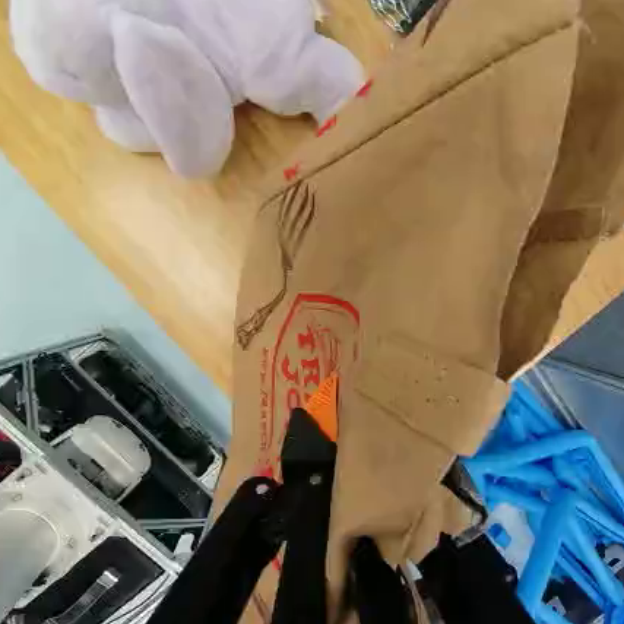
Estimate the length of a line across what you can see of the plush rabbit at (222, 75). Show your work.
Physical size: about 29.3 cm
Edges: (31, 75), (361, 75)
Size in pixels = 361 - 31 = 330 px
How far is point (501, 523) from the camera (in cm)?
139.7
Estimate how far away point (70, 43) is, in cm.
23.7
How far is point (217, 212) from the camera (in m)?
0.425
